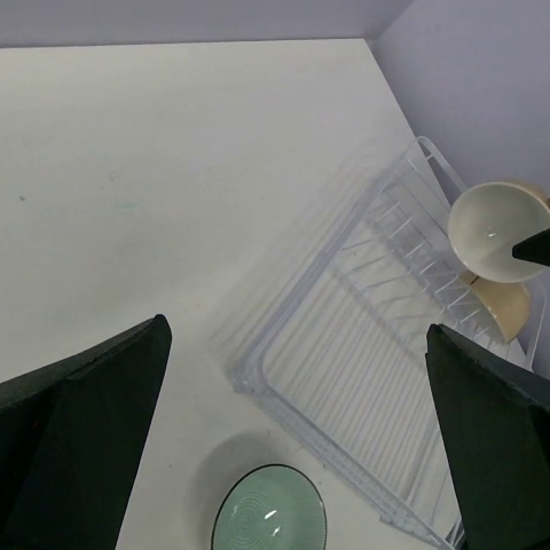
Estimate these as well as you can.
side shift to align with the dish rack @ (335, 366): right 3 centimetres
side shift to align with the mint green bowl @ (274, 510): left 3 centimetres
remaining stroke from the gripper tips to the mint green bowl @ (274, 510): 2 centimetres
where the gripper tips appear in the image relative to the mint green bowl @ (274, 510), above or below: above
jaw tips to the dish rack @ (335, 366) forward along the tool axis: 18 centimetres
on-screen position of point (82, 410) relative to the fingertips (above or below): below
